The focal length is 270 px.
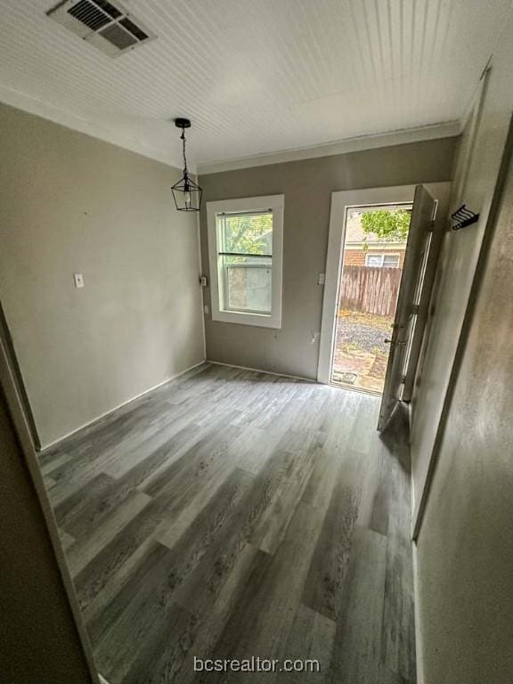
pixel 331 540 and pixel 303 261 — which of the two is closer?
pixel 331 540

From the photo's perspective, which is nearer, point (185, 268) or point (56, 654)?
point (56, 654)

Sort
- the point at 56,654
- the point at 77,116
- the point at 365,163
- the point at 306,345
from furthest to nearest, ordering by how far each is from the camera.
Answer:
the point at 306,345, the point at 365,163, the point at 77,116, the point at 56,654

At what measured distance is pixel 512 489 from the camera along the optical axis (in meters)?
0.55

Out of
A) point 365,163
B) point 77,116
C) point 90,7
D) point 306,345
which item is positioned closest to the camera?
point 90,7

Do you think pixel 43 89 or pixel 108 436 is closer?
pixel 43 89

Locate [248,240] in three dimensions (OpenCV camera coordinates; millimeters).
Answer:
(-91, -1229, 3275)

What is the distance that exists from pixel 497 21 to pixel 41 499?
2.41 meters

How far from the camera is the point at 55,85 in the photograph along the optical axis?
5.47 feet

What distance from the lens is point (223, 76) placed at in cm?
158

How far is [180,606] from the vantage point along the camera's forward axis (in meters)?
1.17

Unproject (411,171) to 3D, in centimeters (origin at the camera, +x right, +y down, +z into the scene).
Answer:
(134, -148, 235)

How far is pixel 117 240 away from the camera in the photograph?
248 cm

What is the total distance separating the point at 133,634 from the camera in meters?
1.09

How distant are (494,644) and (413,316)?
2298 mm

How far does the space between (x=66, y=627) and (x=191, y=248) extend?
129 inches

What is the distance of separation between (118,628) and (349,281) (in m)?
5.18

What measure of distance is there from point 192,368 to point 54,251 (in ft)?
6.75

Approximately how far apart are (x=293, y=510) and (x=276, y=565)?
33 centimetres

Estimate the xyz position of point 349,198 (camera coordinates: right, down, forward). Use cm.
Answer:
(89, -138, 260)

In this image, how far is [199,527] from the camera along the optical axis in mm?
1521

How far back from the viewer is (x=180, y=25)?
48.2 inches

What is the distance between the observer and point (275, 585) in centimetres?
126
